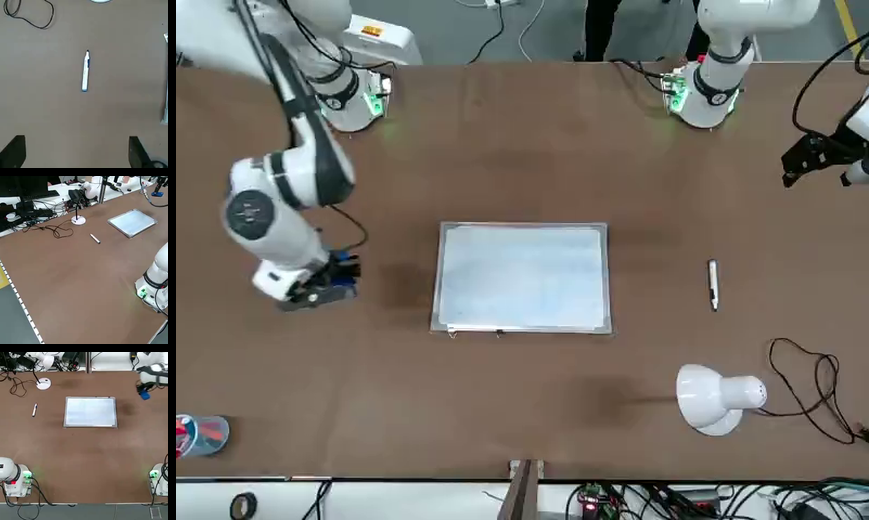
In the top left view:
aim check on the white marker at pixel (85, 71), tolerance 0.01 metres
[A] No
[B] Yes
A
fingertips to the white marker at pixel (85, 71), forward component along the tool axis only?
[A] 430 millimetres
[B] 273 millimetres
A
